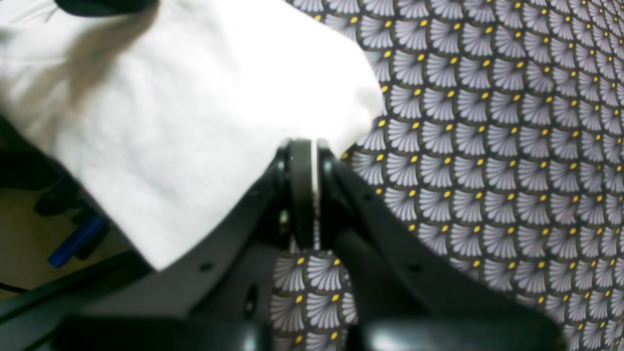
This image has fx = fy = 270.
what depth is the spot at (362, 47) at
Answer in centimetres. 20.5
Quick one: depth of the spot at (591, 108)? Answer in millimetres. 224
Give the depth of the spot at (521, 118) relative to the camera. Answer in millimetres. 216
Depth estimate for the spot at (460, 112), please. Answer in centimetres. 21.2
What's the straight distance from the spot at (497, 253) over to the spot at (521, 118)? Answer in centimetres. 11.1
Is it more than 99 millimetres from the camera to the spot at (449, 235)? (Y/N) Y
